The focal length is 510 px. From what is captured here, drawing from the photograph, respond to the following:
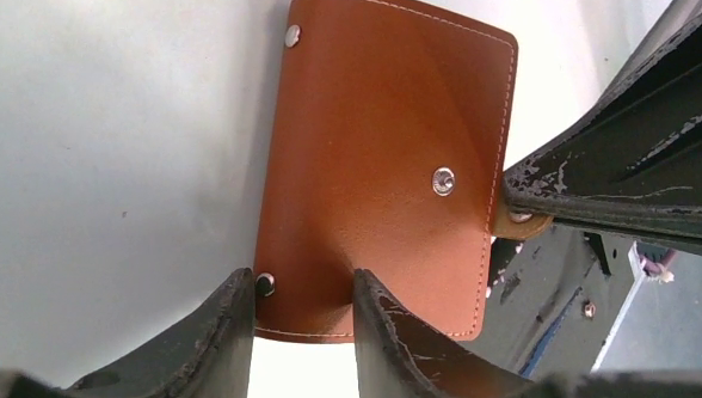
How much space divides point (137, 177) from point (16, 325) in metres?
0.045

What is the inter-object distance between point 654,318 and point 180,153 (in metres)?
0.401

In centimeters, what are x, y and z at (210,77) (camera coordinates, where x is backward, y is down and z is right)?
(-14.4, -3.5, -4.0)

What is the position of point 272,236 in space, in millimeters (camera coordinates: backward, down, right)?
(-149, 11, -23)

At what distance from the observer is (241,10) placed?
0.494 feet

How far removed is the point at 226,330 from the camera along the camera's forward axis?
0.310 feet

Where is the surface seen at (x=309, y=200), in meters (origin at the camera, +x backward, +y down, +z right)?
(-0.147, 0.000, -0.012)

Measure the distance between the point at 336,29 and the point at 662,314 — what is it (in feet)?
1.287

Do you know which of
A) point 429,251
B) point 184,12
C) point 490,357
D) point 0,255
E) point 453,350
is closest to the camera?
point 453,350

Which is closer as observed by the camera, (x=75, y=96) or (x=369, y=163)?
(x=75, y=96)

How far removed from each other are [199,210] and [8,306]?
0.053 m

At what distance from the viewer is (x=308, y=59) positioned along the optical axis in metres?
0.149

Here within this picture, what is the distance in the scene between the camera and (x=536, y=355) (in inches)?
10.89

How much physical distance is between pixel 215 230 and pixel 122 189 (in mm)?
30

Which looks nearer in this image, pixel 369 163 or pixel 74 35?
pixel 74 35

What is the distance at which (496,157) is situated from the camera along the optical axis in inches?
6.76

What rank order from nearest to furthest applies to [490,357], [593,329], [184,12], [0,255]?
1. [0,255]
2. [184,12]
3. [490,357]
4. [593,329]

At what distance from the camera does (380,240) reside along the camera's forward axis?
6.14 inches

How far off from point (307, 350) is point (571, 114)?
21.3 centimetres

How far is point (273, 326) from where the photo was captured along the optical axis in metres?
0.147

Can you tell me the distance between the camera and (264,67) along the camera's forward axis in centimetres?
15.7

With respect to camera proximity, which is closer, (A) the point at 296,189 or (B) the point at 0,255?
(B) the point at 0,255

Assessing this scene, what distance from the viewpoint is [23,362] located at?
112mm
